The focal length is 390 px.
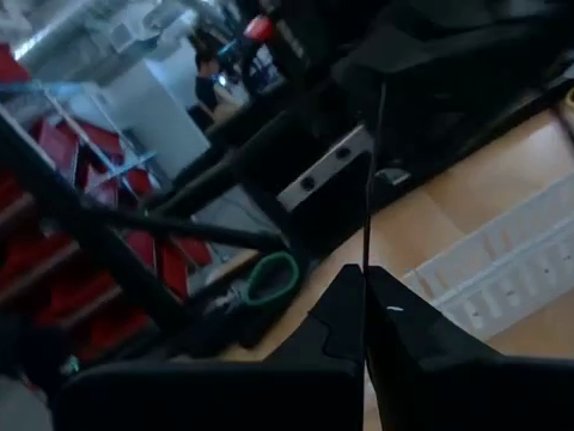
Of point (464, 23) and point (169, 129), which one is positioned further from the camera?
point (169, 129)

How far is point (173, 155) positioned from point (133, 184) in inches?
62.59

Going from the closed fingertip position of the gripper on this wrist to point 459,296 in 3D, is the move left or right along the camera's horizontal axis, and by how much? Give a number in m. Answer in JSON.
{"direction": "right", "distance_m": 0.092}

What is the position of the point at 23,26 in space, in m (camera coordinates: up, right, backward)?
(1.574, -2.193, -3.440)

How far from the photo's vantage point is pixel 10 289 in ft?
6.963

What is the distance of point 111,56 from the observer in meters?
3.705

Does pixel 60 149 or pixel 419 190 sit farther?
pixel 60 149

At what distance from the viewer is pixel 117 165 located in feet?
7.855

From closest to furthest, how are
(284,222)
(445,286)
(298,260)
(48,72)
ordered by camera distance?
1. (284,222)
2. (445,286)
3. (298,260)
4. (48,72)

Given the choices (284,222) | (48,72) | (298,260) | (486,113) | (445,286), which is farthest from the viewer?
(48,72)

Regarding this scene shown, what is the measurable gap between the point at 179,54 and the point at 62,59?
3.293ft

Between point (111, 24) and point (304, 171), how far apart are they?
4237mm

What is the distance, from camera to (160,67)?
3900mm

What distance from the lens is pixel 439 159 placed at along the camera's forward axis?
0.161 meters

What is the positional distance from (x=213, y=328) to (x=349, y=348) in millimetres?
433

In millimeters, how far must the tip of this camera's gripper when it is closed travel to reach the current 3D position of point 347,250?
384

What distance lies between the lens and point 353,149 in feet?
0.609

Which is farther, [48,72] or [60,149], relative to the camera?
[48,72]

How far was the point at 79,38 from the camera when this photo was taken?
3631 mm

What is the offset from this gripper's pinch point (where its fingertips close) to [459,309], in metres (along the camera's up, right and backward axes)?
(-0.043, 0.093, -0.138)

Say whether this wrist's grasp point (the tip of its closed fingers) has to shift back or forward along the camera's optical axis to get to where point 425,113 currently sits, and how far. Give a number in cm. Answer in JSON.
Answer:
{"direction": "forward", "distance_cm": 4.4}

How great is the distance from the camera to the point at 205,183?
877mm

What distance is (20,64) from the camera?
2172mm

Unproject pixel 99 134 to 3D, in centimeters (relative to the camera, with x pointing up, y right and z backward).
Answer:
(48.8, -112.6, -245.8)

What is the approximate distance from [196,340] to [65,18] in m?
4.031

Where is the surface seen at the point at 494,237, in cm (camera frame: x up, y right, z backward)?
(-1.7, 15.5, -27.7)

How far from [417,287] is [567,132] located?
0.279 meters
